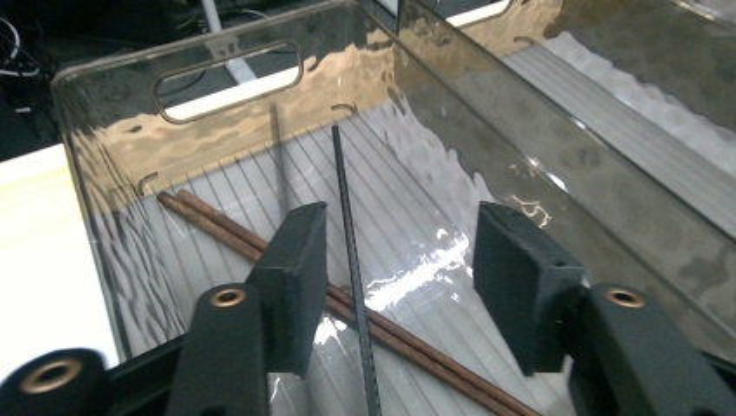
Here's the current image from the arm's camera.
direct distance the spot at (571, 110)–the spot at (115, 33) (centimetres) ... 144.7
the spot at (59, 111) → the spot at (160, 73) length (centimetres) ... 5.1
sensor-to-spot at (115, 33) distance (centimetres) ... 122.2
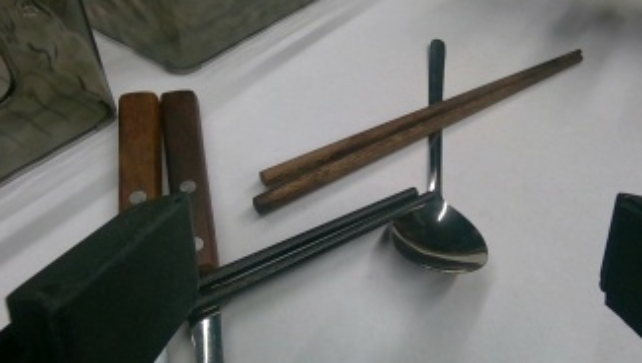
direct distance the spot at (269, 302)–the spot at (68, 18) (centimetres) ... 12.6
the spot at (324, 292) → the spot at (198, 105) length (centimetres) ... 10.8
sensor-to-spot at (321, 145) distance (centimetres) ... 20.6
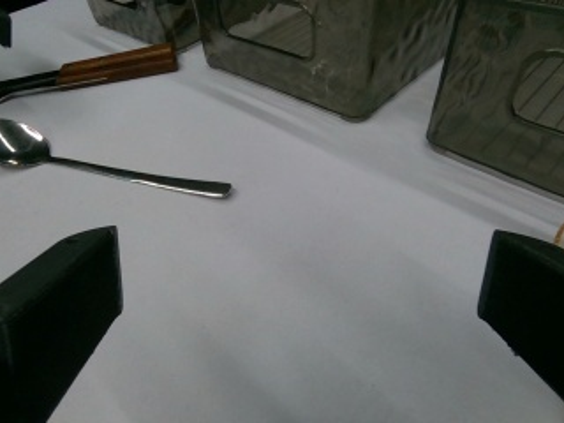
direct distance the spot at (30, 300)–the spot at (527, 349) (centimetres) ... 9.6
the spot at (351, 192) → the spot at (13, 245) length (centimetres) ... 17.6
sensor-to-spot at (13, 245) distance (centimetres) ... 19.0
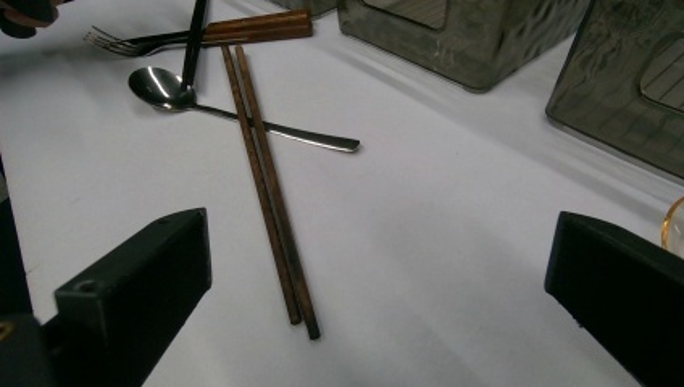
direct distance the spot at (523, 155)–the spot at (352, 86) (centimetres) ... 12.2
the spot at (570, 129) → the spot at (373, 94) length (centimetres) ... 11.9
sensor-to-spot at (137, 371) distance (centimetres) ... 6.2
